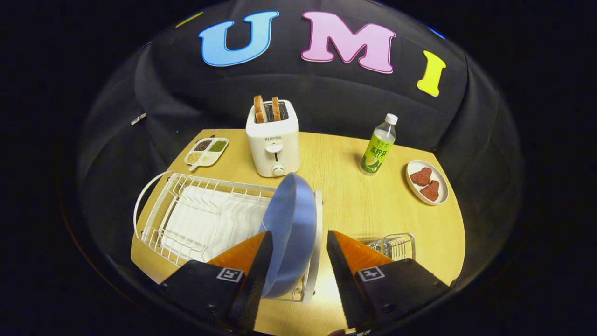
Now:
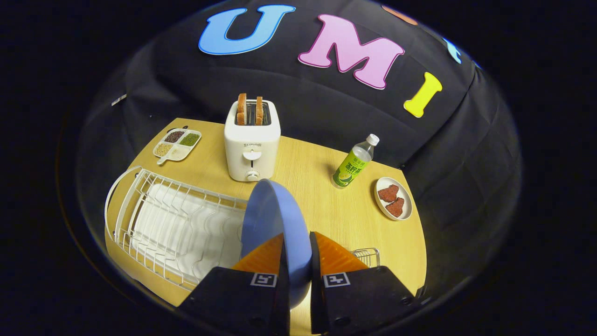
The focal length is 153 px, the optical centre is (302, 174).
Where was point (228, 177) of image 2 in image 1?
[256, 175]
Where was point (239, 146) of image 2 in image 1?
[261, 141]
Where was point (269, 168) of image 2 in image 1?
[295, 161]
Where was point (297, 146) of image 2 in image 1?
[322, 139]
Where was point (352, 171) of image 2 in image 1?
[378, 155]
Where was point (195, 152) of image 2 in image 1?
[224, 156]
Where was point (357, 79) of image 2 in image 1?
[364, 67]
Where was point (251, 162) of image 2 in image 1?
[275, 156]
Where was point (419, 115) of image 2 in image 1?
[436, 93]
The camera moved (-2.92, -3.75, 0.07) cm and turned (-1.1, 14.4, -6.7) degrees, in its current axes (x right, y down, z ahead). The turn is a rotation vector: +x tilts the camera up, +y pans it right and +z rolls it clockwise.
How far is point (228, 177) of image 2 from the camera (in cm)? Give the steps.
In image 1: (256, 175)
Lens distortion: too large to triangulate
Estimated depth ≈ 37.1 cm
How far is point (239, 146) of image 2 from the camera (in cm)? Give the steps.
In image 1: (261, 141)
Lens distortion: too large to triangulate
Estimated depth ≈ 27.5 cm
